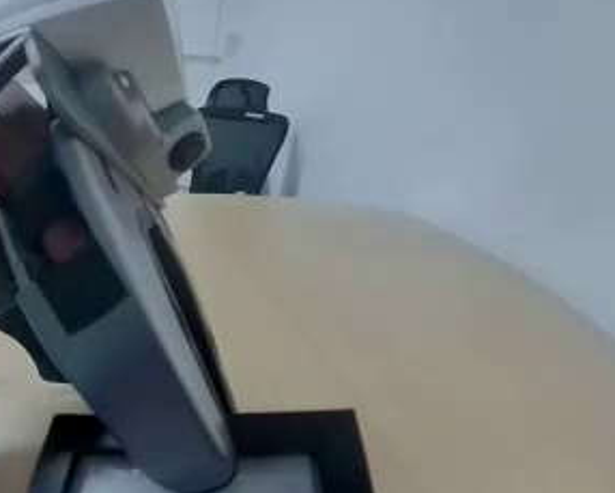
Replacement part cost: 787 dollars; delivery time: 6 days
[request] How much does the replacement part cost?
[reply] 787 dollars
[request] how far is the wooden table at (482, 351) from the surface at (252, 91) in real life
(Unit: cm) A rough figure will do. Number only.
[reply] 128
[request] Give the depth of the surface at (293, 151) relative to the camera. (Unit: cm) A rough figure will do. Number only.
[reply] 158
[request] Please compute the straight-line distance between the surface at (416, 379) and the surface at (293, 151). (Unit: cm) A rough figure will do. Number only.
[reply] 143
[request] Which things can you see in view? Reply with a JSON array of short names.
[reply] ["gripper", "wooden table", "office chair", "black-framed object", "wall"]
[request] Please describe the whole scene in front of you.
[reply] A grey gripper reaches in from the left over a light wooden table, with its tip above a flat object that has a black border and a pale inside. Beyond the table there is a black office chair against a plain, pale wall. Most of the tabletop to the right is empty.
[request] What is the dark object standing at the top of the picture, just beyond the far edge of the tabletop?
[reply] It is a black office chair with a headrest.
